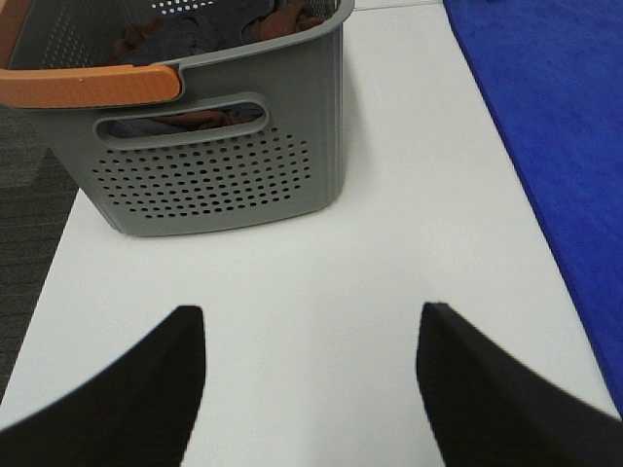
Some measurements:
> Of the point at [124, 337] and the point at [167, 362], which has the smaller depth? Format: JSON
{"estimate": "point at [167, 362]"}
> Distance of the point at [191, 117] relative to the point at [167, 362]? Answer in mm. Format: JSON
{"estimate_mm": 290}
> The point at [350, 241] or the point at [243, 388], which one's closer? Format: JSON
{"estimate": "point at [243, 388]"}
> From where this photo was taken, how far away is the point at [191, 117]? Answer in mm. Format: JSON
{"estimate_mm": 357}
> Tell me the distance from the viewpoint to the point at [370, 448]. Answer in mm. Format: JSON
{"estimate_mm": 327}
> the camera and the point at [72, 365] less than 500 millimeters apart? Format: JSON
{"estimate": true}
